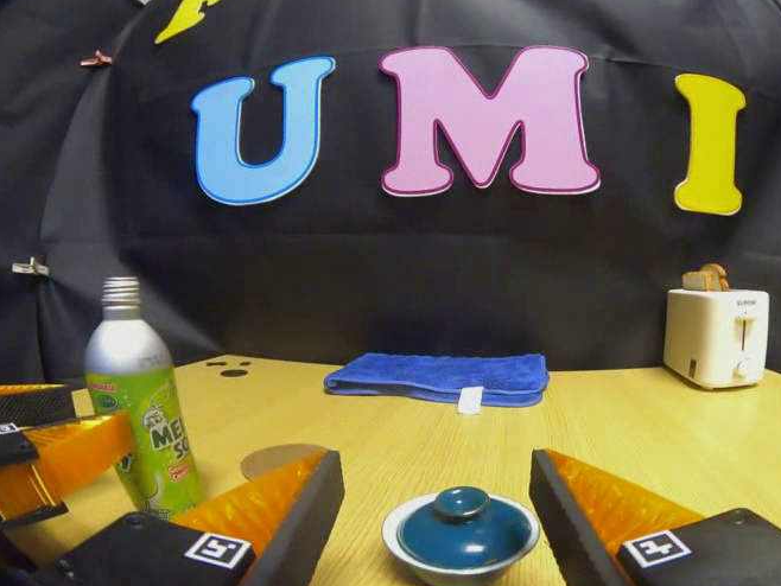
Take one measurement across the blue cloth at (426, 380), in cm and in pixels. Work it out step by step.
Actual size ≈ 36.0 cm
Edge pixels: (325, 380), (547, 380)
Apparent size = 547 - 325 = 222 px
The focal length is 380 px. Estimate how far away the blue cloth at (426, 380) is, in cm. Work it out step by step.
Depth = focal length * actual size / apparent size = 380 * 36.0 / 222 = 61.6 cm
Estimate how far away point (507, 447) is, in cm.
37.9
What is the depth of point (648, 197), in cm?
59.3
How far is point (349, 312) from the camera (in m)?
0.726
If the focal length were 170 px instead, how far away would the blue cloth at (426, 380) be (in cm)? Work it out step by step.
Depth = focal length * actual size / apparent size = 170 * 36.0 / 222 = 27.6 cm
